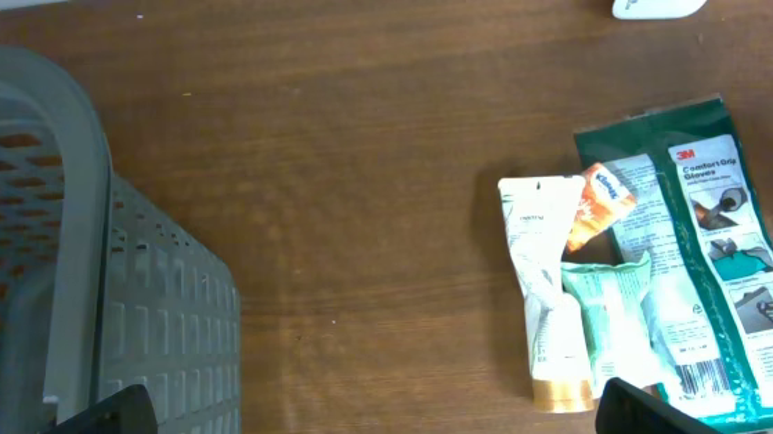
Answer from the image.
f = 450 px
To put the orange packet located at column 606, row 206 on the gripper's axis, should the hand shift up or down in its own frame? down
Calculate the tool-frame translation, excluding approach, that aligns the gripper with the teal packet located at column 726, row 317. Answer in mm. right: 304 millimeters, then down: 152 millimeters
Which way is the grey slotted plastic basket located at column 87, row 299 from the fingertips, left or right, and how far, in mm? left: 108 millimeters
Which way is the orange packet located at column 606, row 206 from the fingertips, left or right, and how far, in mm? right: 208 millimeters
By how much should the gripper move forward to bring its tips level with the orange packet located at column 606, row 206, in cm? 31.4 centimeters
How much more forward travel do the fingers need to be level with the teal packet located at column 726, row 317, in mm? 253 millimeters
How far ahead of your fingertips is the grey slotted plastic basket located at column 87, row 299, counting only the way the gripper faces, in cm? 7.0 centimeters
